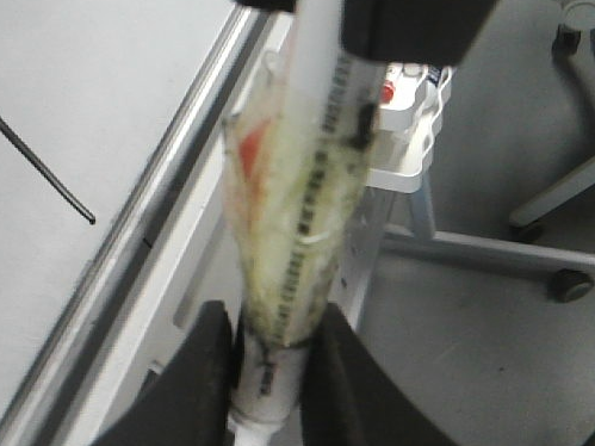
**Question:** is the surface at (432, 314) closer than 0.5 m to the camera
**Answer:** no

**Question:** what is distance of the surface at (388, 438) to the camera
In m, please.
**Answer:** about 0.073 m

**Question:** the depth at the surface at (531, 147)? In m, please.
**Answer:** about 1.213 m

